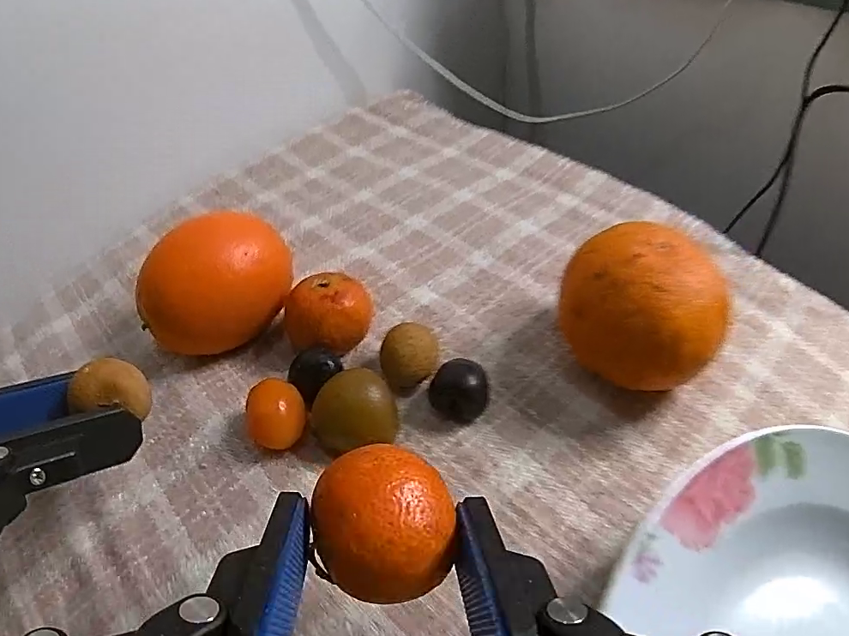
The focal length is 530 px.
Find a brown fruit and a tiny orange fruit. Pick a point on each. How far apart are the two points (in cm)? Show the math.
Brown fruit: at (409, 353), depth ~ 20.9 cm
Tiny orange fruit: at (274, 414), depth ~ 19.4 cm
Difference in the image plane ~ 5.6 cm
Depth difference = 20.9 - 19.4 = 1.5 cm
Straight-line distance = sqrt(difference in the image plane**2 + depth difference**2) = sqrt(5.6**2 + 1.5**2) = 5.8 cm
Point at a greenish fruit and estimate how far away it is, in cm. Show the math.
Location: (355, 411)
Edge pixels: (309, 420), (395, 400)
Size in the image = sqrt((395 - 309)**2 + (420 - 400)**2) = 88 px
Actual size ~ 3.3 cm
Depth = focal length * actual size / size in the image = 530 * 3.3 / 88 = 19.9 cm
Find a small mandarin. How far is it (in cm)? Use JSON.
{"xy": [382, 521], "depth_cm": 10.3}
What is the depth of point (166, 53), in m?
0.28
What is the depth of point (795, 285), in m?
0.23
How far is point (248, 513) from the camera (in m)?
0.19
